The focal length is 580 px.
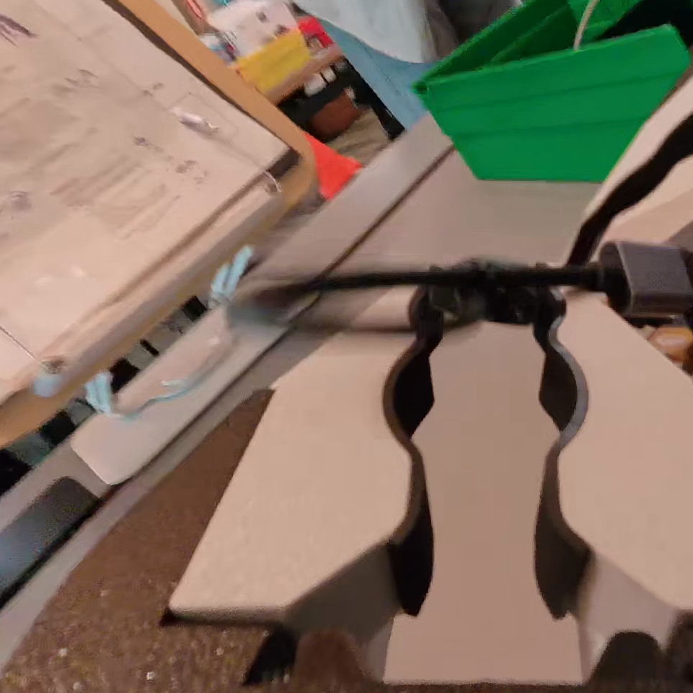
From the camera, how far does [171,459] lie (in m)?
0.464

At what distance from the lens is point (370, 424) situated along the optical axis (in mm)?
90

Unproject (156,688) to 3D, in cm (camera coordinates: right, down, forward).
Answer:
(-1.7, 3.3, 6.3)

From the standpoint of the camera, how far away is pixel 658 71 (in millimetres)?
283

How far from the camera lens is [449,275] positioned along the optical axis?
114mm

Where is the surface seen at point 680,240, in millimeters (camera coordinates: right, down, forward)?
(97, -31, 148)

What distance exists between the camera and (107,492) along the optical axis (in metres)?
0.489

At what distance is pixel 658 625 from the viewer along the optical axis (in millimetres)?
57

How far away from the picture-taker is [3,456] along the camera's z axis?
1.873 metres

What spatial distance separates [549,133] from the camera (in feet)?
1.308

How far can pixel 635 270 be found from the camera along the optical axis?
0.113 meters
